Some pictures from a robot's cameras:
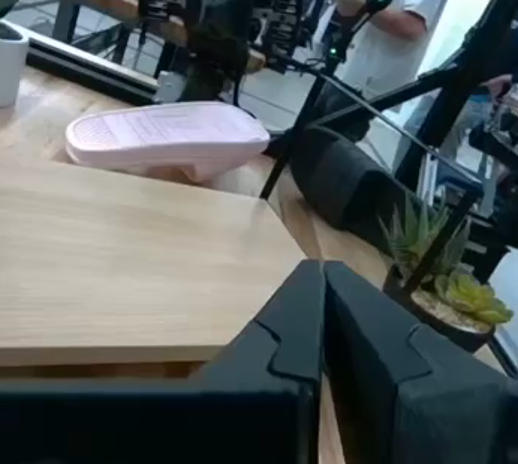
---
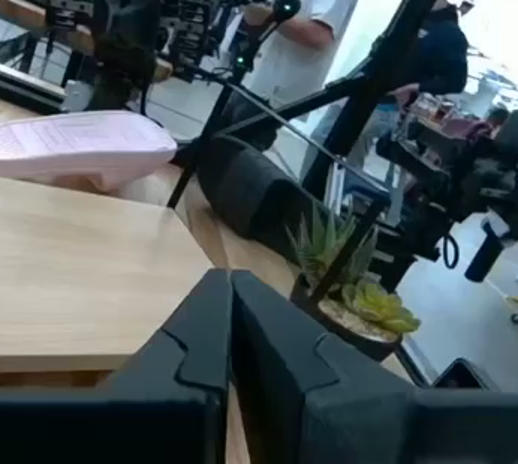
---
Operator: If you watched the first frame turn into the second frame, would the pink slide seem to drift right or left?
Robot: left
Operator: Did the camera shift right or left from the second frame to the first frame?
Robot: left
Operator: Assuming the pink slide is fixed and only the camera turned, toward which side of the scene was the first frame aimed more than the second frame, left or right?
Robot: left
